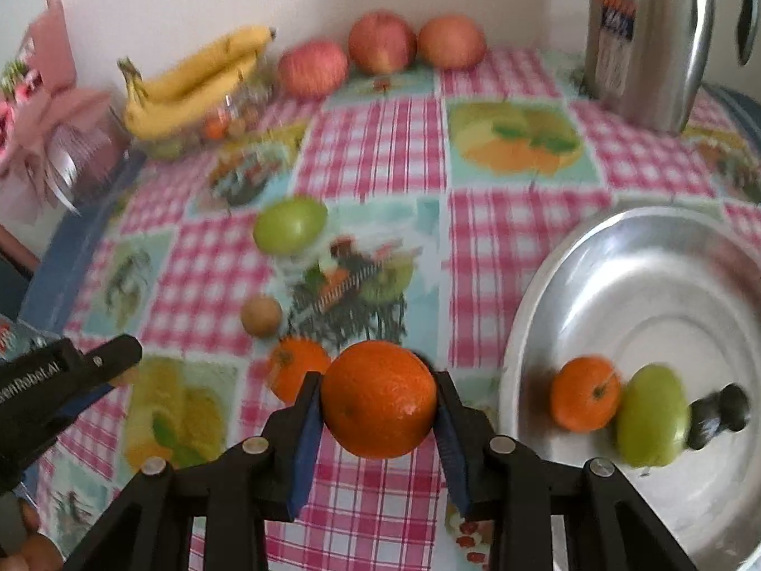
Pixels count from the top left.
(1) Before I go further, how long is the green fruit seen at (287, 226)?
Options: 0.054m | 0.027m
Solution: 0.054m
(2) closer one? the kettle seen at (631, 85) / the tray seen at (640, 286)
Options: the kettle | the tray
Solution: the tray
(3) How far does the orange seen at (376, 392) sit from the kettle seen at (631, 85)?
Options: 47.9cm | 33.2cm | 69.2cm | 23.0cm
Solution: 33.2cm
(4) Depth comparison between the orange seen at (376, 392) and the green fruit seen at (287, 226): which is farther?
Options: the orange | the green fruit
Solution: the green fruit
